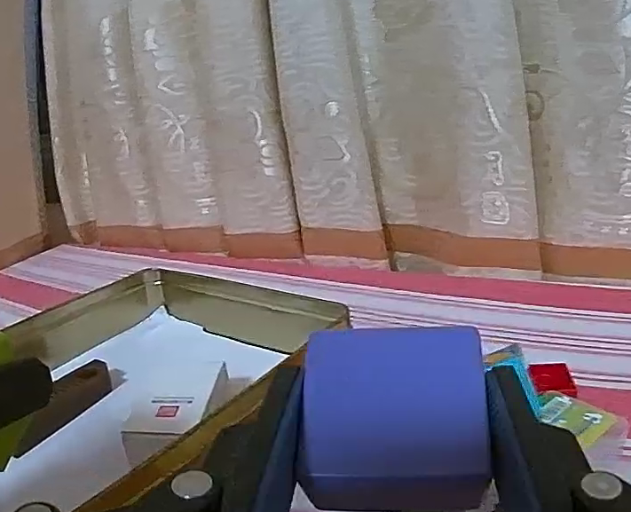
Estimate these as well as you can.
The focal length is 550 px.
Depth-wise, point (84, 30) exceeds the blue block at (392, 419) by 49 centimeters.
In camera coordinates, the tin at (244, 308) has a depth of 39 centimeters.
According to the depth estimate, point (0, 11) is 57 centimeters from the camera.
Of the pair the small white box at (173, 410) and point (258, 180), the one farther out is point (258, 180).
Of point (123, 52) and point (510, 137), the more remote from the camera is point (123, 52).
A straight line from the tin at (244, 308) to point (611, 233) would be 33 centimeters long.
